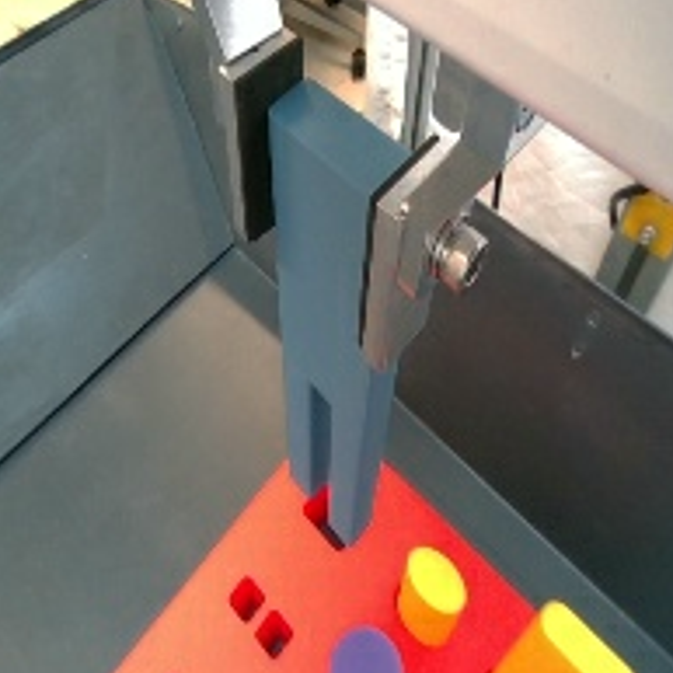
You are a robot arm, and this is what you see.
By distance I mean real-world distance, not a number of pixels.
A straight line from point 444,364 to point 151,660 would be 26.3 cm long.
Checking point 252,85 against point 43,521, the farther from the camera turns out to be point 43,521.
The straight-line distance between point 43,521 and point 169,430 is 11.1 cm.
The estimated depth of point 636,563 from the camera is 37.8 cm.
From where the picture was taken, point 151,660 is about 32.0 cm away.
